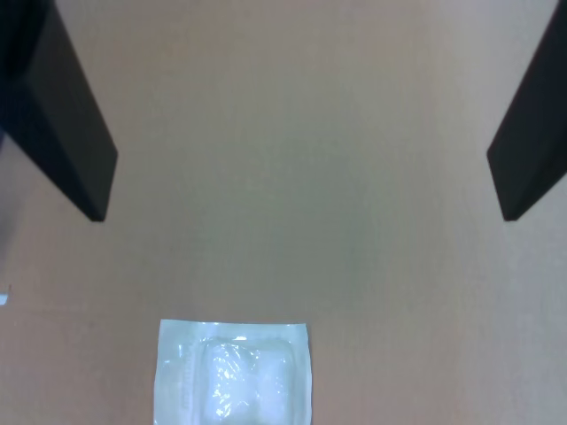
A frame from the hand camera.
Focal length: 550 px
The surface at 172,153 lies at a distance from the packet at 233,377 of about 6.6 inches.
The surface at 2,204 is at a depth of 14.1 inches.
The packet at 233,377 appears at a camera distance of 11.0 inches.
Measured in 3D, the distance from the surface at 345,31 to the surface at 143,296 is 10.2 inches.
